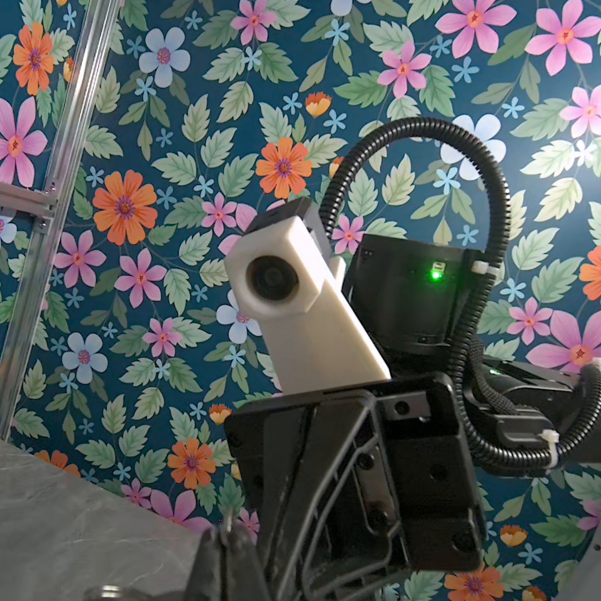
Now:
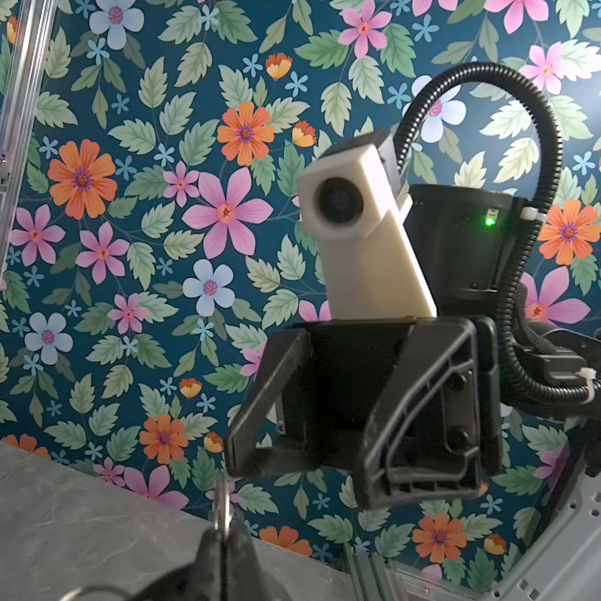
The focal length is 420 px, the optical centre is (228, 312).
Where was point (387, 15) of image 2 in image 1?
[426, 57]
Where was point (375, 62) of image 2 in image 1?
[414, 101]
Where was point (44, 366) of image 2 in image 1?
[78, 385]
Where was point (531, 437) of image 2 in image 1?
[575, 485]
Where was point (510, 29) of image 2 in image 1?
[552, 71]
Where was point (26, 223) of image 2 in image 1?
[70, 247]
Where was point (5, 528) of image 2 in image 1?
[38, 544]
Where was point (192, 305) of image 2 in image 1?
[225, 331]
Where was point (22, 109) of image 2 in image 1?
[73, 141]
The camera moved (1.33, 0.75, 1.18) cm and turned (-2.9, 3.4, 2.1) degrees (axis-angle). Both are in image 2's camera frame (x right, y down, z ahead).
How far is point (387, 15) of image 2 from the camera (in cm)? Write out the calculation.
In image 1: (426, 57)
Lens distortion: small, but non-square pixels can throw off triangulation
Depth by eye ≈ 61.6 cm
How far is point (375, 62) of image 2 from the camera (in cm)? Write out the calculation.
In image 1: (414, 101)
Lens distortion: small, but non-square pixels can throw off triangulation
Depth by eye ≈ 62.6 cm
